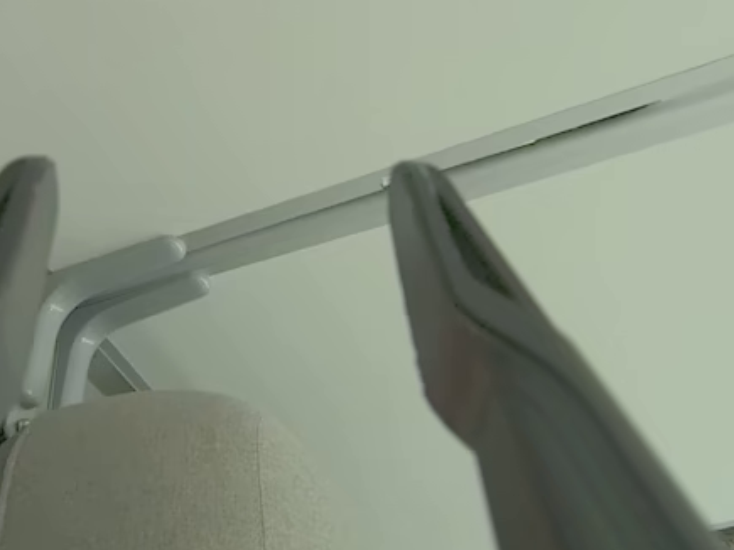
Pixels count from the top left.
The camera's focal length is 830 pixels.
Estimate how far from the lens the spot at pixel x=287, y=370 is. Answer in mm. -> 1092
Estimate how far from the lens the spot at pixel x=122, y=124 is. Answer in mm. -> 750
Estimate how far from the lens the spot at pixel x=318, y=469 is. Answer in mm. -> 767
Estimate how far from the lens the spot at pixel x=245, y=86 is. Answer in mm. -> 743
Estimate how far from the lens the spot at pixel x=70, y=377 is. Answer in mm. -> 897
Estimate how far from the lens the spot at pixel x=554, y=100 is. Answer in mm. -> 817
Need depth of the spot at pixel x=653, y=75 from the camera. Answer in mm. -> 810
